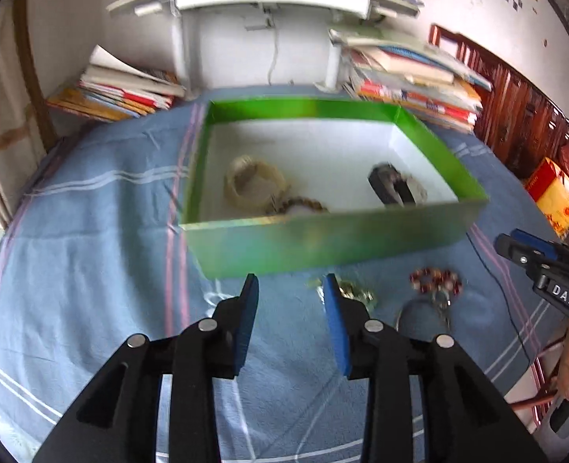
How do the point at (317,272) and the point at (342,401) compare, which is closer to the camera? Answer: The point at (342,401).
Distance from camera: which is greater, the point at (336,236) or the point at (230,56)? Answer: The point at (230,56).
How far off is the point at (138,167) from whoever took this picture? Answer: About 28.8 cm.
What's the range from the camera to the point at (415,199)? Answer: About 24.4 cm.
